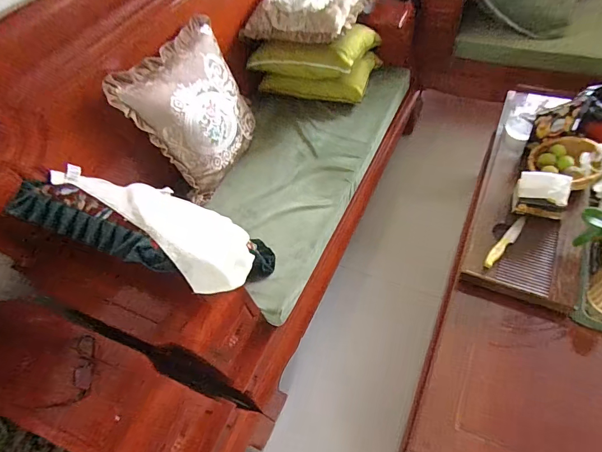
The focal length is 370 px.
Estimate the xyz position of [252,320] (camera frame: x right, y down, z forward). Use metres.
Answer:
(-0.126, 0.257, 1.008)

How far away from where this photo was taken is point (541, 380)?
1.15 m

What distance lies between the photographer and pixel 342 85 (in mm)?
1498

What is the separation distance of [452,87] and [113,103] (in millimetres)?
1573

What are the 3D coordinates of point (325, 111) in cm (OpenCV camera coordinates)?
(10.9, -46.7, 153.5)

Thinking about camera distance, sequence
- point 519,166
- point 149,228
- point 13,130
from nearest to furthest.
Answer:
point 149,228 < point 13,130 < point 519,166

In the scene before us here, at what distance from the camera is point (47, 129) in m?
1.10

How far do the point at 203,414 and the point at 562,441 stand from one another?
1.11 m

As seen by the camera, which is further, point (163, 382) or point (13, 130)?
point (13, 130)

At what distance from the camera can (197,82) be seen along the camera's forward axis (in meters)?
1.25

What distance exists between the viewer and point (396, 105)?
1.50m

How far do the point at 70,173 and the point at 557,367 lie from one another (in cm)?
156.5

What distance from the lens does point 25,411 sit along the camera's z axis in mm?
845

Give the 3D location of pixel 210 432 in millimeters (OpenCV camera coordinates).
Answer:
(-226, 526, 949)

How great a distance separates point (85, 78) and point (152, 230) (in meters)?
0.63

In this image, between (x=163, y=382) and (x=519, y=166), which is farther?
(x=519, y=166)

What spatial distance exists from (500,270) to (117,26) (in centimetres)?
131.6

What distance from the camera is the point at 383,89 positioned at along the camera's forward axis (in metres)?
1.55

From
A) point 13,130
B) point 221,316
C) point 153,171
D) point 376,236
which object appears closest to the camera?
point 221,316

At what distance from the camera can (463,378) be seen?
86.5 cm

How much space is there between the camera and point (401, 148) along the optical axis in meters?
2.04

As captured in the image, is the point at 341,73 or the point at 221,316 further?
the point at 341,73

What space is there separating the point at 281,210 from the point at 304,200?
0.09 metres
